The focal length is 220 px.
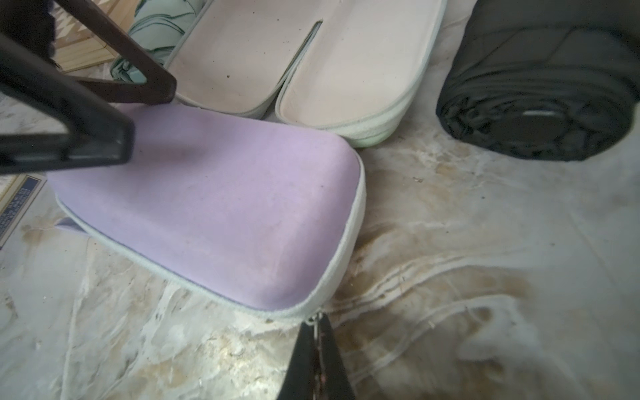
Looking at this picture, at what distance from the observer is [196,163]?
0.350ft

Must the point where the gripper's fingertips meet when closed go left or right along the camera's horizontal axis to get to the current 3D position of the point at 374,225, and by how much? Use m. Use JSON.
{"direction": "right", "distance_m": 0.030}

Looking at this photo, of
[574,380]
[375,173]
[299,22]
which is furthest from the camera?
[299,22]

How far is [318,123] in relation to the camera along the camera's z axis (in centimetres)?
13.9

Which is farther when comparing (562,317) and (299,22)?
(299,22)

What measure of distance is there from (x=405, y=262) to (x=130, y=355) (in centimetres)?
16.1

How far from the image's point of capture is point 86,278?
6.41 inches

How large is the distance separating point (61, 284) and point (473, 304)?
0.27 m

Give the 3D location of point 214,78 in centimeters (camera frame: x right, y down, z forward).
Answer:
(-7.9, -8.8, 17.6)

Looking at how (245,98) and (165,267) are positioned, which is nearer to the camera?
(165,267)

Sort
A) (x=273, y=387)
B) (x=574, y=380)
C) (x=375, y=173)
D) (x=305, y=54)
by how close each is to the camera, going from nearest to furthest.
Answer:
(x=574, y=380), (x=273, y=387), (x=375, y=173), (x=305, y=54)

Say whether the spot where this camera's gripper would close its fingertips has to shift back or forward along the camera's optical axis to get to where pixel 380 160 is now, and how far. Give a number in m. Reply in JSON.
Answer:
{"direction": "forward", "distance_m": 0.033}

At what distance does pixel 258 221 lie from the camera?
3.36 inches

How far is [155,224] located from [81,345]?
0.12 metres

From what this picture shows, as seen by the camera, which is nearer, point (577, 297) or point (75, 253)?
point (577, 297)

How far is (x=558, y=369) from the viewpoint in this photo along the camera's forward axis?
78 millimetres

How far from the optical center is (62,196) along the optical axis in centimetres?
11.2

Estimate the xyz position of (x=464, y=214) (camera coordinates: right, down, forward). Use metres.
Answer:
(0.070, 0.007, 0.105)

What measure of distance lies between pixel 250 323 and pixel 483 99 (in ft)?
0.47

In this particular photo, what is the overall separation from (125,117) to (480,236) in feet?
0.47

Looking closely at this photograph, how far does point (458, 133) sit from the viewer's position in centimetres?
10.8

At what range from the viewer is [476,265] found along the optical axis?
9.6 centimetres

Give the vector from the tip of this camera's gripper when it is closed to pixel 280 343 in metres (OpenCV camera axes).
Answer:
(-0.017, 0.014, 0.012)

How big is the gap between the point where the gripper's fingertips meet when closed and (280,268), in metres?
0.04

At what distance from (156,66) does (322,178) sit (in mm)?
119

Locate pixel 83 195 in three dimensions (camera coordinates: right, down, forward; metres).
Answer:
(-0.109, -0.001, 0.105)

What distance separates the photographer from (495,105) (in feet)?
0.30
